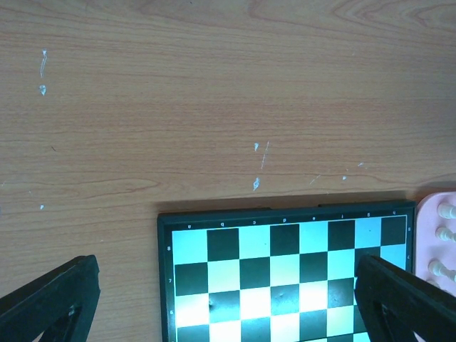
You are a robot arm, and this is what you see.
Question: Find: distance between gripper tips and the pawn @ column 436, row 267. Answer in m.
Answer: ~0.349 m

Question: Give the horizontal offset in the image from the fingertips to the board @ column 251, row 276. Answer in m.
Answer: Right 0.024 m

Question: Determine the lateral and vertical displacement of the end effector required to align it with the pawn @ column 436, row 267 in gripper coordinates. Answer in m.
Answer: Right 0.248 m and down 0.168 m

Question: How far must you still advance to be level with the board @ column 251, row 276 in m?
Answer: ~0.136 m

